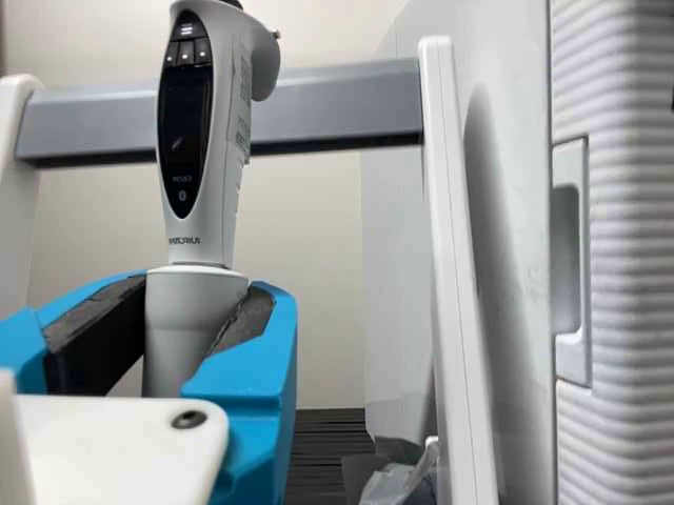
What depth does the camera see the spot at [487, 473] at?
20.3 cm

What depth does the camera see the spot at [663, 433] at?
18.7 cm

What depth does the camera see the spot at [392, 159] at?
43.5 cm

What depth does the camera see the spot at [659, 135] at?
18.4 cm

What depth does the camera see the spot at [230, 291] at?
11.8 cm

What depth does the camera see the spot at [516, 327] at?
24.9 cm

